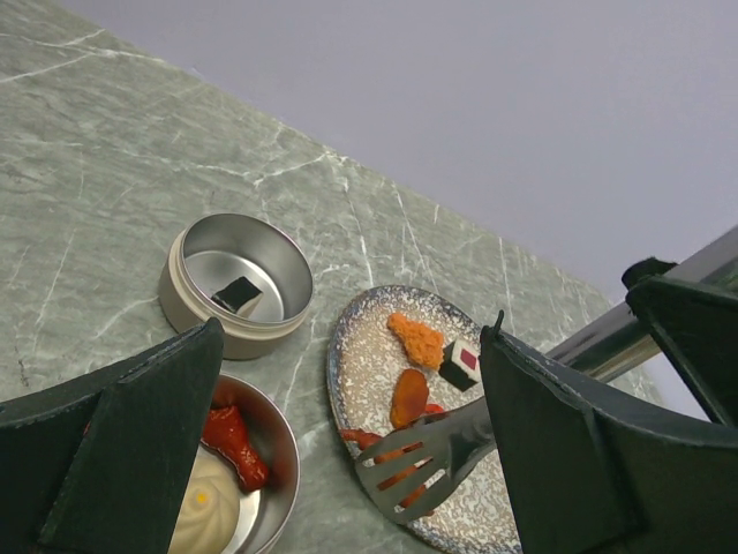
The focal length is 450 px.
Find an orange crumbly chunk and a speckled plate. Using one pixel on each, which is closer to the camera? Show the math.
Orange crumbly chunk: pixel (421, 341), depth ≈ 45.2 cm
Speckled plate: pixel (473, 524), depth ≈ 37.7 cm
Compare the depths: 37.7 < 45.2
Closer to the camera: speckled plate
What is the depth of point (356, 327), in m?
0.441
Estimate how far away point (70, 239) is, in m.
0.338
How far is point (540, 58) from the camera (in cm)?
59.6
